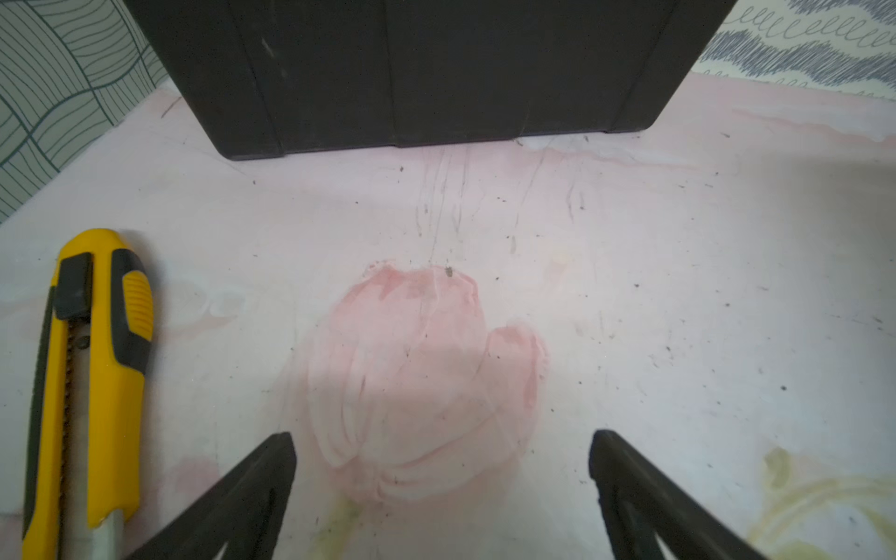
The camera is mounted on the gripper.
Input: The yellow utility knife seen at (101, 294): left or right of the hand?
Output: left
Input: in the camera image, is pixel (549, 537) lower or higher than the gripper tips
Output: lower
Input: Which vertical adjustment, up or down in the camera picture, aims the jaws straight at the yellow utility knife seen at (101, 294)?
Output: up
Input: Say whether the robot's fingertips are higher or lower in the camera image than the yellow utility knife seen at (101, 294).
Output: lower
